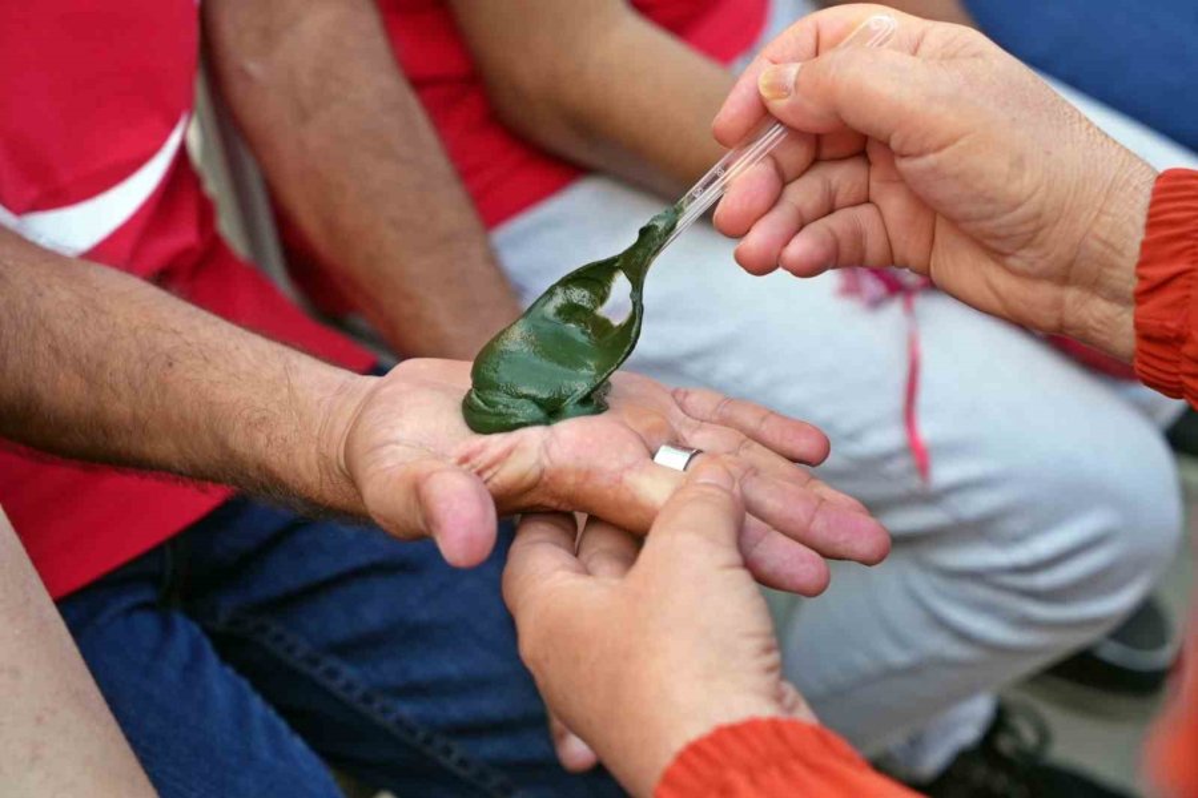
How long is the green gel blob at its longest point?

About 9.5 cm.

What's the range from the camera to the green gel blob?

62.5 cm from the camera.

